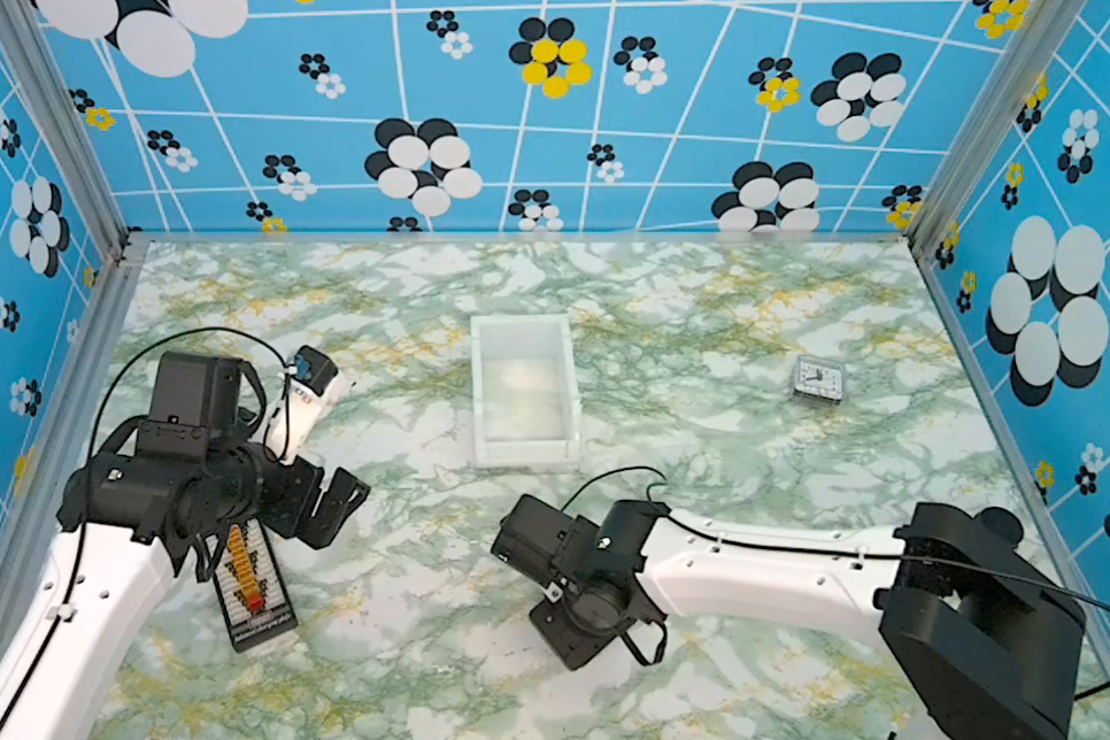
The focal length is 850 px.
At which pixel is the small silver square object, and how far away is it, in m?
(818, 378), 1.042 m
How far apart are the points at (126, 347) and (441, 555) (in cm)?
50.6
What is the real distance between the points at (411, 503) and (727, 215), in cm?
63.7
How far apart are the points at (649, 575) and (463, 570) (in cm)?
35.9
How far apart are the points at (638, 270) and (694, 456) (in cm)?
30.0
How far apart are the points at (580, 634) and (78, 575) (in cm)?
45.1
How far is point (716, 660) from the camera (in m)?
0.853
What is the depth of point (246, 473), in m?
0.652
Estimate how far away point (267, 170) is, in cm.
118.5
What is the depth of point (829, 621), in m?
0.517
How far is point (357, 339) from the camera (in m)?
1.112
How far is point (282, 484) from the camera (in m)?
0.687
